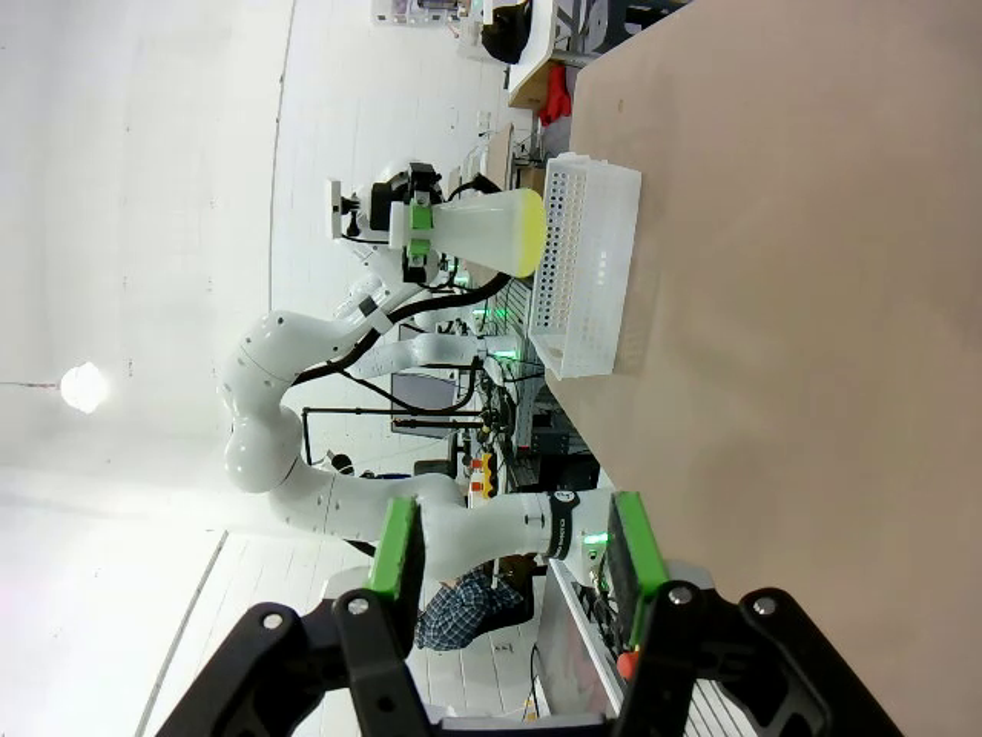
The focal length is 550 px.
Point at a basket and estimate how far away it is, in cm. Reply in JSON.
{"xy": [589, 271], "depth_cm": 69.5}
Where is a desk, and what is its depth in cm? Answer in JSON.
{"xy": [798, 307], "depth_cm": 36.2}
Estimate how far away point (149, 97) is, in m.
3.322
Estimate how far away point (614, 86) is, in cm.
72.0
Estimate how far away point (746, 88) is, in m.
0.411
